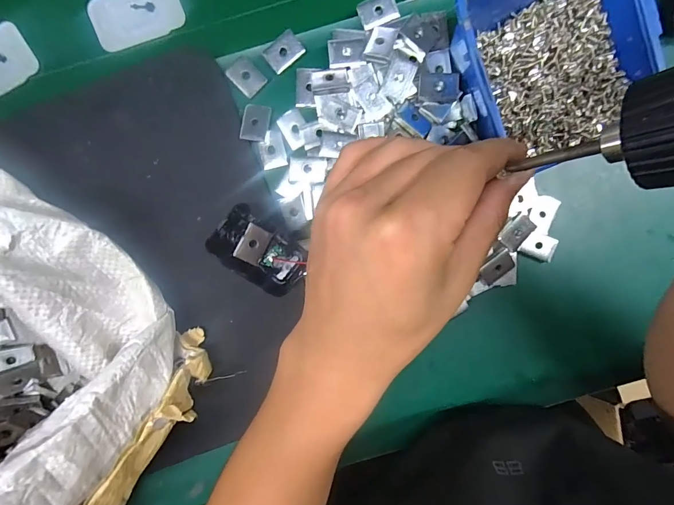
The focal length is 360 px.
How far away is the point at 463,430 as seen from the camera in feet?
0.907

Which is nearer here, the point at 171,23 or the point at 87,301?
the point at 87,301

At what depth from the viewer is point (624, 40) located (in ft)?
0.770

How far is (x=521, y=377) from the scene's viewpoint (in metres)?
0.299

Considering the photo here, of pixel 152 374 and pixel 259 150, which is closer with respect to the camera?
pixel 152 374

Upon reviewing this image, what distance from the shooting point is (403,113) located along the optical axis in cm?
26.5

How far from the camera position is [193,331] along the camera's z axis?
285mm

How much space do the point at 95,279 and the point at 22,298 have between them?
0.039m

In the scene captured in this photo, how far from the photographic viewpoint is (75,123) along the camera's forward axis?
27.3 centimetres

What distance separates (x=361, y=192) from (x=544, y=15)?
226 millimetres

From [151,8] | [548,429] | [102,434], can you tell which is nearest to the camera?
[102,434]

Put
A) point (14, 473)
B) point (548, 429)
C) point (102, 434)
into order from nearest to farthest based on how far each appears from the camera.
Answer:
point (14, 473) < point (102, 434) < point (548, 429)

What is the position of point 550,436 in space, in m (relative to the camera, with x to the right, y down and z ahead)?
(0.145, 0.124, 0.243)

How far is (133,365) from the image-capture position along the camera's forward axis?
239 millimetres

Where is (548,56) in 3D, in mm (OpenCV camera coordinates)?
(148, -137, 251)

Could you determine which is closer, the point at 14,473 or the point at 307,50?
the point at 14,473

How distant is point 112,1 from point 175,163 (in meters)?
0.134

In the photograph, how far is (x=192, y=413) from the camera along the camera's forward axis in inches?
10.42

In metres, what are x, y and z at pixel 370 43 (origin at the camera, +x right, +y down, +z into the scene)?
(0.025, -0.153, 0.263)

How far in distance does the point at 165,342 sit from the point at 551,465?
0.880 ft

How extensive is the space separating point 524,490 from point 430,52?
301mm

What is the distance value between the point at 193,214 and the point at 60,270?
0.093 m

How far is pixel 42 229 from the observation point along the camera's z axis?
223 millimetres
